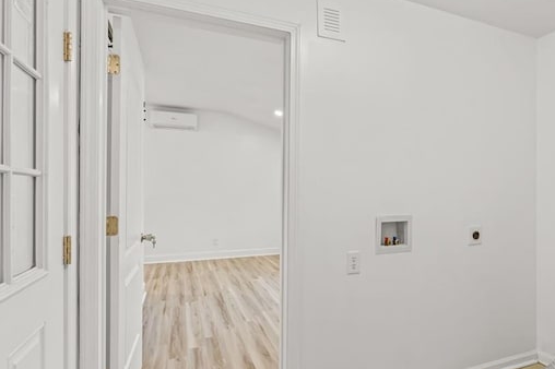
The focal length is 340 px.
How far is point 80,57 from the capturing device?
1468mm

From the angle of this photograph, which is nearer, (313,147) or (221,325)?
(313,147)

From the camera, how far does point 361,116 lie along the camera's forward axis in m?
1.88

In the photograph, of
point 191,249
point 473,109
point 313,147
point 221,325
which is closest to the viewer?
point 313,147

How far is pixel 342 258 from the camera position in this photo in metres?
1.83

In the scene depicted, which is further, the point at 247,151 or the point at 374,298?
the point at 247,151

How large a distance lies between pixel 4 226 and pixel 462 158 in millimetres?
2279

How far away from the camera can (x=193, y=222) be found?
20.1ft

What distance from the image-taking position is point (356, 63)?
1.87 metres

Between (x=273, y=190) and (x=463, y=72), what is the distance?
4.78 metres

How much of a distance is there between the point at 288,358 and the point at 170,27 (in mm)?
2491

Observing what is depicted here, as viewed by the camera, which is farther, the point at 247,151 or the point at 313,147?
the point at 247,151

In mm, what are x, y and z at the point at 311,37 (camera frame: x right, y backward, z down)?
(187, -1792, -771)

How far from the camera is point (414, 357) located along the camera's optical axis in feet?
6.47

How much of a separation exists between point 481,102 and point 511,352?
177cm

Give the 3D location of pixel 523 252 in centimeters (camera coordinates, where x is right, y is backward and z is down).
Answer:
(179, -230, 49)

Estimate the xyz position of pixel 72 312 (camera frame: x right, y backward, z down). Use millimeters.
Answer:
(-807, -1415, 512)

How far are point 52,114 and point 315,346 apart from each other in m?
1.57

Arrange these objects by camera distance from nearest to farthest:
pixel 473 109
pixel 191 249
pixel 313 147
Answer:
pixel 313 147 < pixel 473 109 < pixel 191 249

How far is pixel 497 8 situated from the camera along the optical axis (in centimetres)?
202

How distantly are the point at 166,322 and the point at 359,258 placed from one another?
2.27m

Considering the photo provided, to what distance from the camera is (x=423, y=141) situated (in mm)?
2025

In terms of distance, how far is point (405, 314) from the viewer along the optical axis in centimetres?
196
